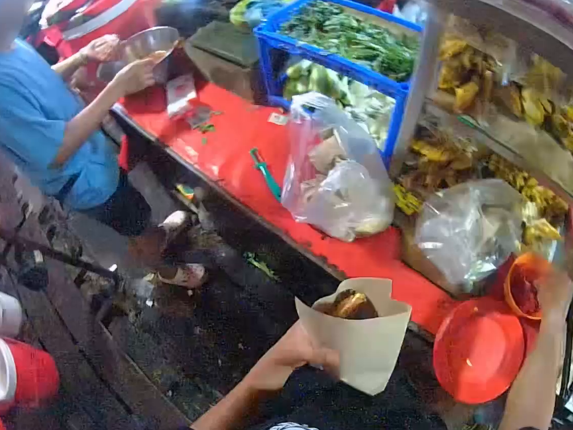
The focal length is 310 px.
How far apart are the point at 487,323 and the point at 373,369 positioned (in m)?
0.37

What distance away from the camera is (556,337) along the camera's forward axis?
0.37 meters

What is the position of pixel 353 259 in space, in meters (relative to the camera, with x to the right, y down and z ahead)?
(0.143, 0.096, 0.654)

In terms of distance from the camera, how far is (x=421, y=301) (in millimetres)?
573

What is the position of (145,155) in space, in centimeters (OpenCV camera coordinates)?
(-82.6, -34.4, 167.7)

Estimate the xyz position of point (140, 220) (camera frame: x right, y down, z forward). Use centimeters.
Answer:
(-83.8, 3.3, 165.5)

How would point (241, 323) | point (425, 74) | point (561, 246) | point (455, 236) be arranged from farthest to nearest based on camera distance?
point (241, 323)
point (561, 246)
point (455, 236)
point (425, 74)

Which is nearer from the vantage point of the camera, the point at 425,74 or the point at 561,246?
the point at 425,74

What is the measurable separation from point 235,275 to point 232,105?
96.6 cm

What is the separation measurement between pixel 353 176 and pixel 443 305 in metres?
0.33

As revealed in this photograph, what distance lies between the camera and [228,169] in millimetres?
782

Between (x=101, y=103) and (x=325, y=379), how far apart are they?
83.9 cm

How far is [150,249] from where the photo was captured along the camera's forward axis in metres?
1.63

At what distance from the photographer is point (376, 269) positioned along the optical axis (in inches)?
25.17

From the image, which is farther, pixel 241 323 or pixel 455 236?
pixel 241 323

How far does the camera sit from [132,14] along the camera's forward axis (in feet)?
3.13

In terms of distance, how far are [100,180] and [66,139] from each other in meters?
0.23

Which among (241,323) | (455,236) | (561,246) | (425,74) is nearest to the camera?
(425,74)

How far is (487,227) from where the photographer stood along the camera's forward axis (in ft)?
1.80

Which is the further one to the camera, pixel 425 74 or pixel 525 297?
pixel 525 297

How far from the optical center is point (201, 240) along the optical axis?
162.6cm

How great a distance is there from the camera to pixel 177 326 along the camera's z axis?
5.060ft

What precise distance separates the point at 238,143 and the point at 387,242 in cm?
45.7
